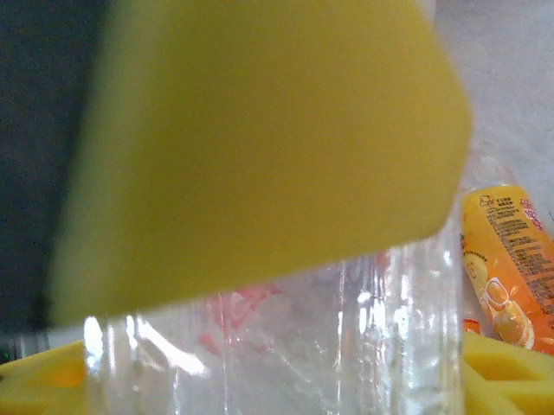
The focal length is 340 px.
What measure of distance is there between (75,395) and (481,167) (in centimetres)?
34.8

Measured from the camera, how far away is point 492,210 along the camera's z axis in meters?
0.228

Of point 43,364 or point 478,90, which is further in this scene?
point 478,90

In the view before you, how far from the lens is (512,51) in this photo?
371mm

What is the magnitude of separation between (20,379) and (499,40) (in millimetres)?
500

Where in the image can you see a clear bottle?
(346,338)

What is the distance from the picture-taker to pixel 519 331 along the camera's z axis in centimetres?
19.3

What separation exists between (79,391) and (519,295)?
22.9 centimetres

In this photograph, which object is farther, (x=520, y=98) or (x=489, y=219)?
(x=520, y=98)

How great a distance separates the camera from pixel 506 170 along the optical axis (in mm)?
302

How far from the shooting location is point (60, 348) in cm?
7.3

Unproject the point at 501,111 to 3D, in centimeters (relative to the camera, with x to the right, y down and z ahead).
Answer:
(22.8, -9.6, 33.6)

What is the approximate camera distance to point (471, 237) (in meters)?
0.231

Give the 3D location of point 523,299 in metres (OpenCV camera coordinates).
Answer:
(0.146, 0.053, 0.197)

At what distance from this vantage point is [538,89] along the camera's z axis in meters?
0.335

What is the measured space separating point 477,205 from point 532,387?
8.03 inches

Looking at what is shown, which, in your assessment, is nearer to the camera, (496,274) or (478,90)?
(496,274)

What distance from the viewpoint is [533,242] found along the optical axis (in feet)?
0.694
